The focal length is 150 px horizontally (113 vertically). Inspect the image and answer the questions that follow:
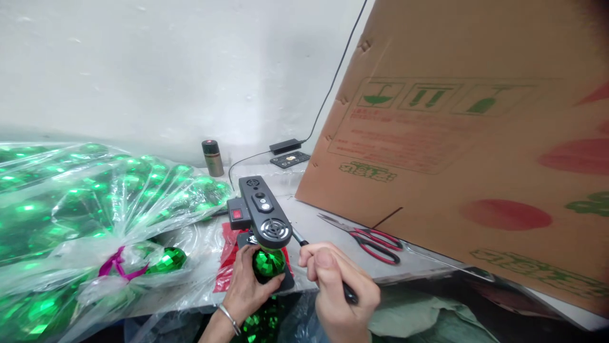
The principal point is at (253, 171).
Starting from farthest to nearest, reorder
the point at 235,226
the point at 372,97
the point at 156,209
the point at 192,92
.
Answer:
the point at 192,92, the point at 156,209, the point at 372,97, the point at 235,226

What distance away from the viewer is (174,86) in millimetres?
525

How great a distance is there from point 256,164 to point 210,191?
210 mm

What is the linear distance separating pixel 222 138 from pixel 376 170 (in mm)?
573

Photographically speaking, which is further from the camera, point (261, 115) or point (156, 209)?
point (261, 115)

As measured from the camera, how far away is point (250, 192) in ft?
0.837

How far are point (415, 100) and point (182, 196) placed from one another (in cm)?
50.8

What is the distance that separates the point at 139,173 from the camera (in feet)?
1.377

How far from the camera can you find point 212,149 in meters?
0.575

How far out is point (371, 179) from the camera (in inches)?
13.87

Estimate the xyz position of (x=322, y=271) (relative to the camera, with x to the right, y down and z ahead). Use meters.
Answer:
(0.061, 0.118, 0.132)

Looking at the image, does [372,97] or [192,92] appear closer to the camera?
[372,97]

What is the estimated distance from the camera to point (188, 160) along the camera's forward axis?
73.3 centimetres

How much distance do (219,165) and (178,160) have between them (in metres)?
0.236

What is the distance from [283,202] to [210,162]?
0.349 metres

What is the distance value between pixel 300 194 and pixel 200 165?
52.8 centimetres

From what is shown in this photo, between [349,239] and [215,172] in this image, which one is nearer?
[349,239]

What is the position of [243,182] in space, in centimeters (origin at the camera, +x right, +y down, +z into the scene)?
(-2.0, 2.8, 28.4)

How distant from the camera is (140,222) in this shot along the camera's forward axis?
31.5 centimetres

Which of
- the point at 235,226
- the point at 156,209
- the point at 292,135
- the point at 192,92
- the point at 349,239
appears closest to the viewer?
the point at 235,226

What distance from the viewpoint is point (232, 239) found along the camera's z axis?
38.5 centimetres

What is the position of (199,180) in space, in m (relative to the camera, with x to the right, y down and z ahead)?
(-0.158, 0.036, 0.431)

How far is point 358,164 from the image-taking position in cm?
34.9
